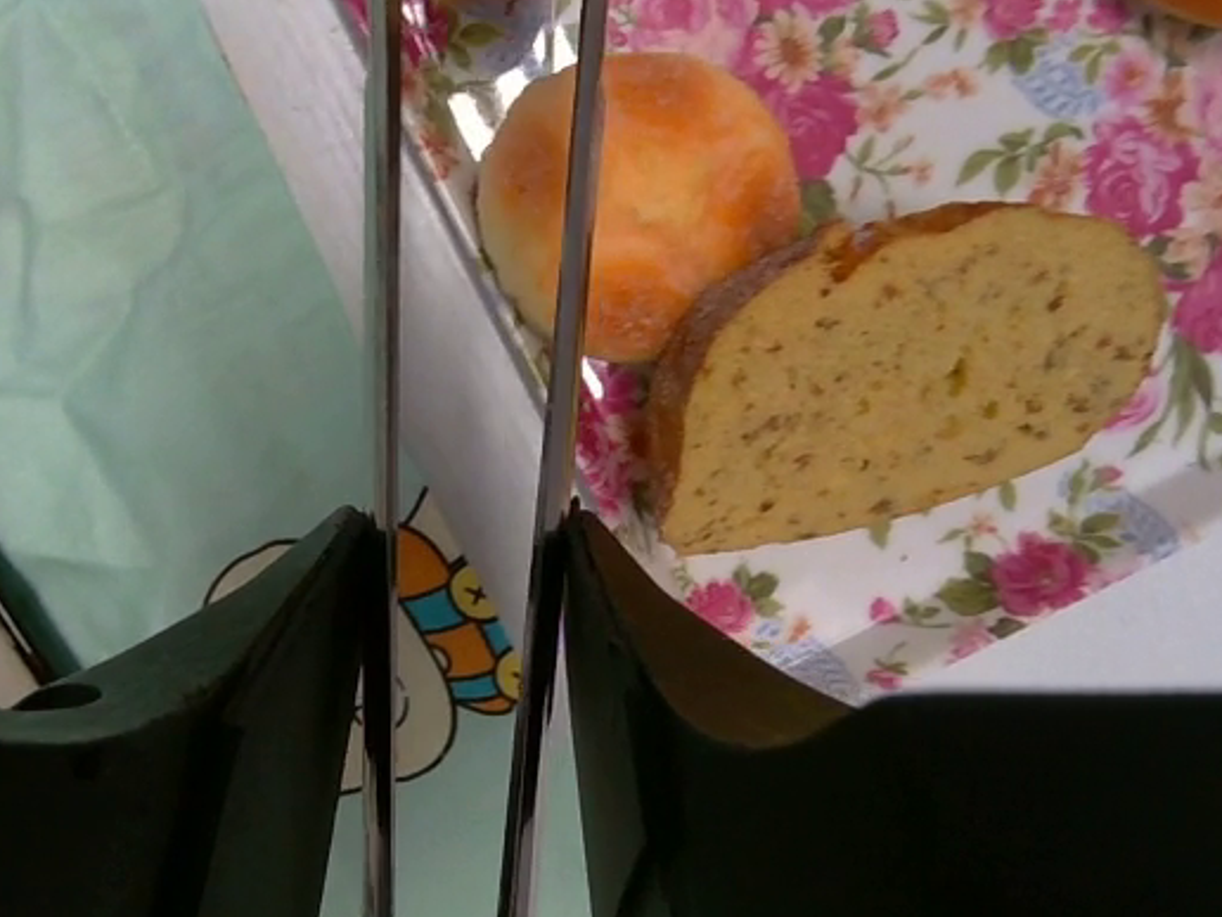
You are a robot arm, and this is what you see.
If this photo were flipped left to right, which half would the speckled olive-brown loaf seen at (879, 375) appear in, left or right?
left
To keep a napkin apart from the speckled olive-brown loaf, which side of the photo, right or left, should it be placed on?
left
